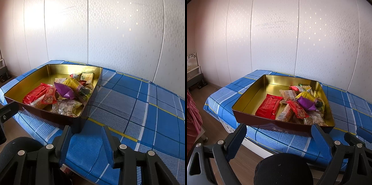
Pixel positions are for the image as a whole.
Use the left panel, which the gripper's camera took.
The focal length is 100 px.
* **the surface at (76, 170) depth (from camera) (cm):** 13.2
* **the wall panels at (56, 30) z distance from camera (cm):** 55.4
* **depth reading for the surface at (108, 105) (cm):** 26.9
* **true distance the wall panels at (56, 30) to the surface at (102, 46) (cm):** 35.7
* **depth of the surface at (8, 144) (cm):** 12.4
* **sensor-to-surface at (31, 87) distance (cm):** 34.0
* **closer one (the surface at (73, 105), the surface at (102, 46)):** surface at (73, 105)
